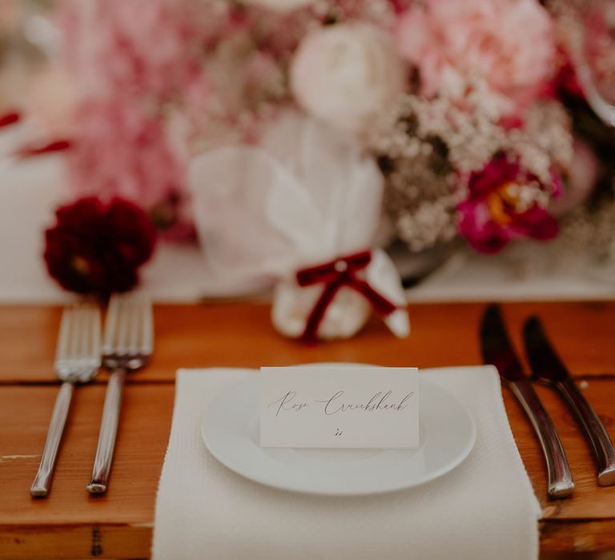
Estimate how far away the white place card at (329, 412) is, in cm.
61.9
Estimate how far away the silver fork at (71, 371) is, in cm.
79.6
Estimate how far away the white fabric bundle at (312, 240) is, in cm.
98.0
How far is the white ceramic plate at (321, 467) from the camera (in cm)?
59.8
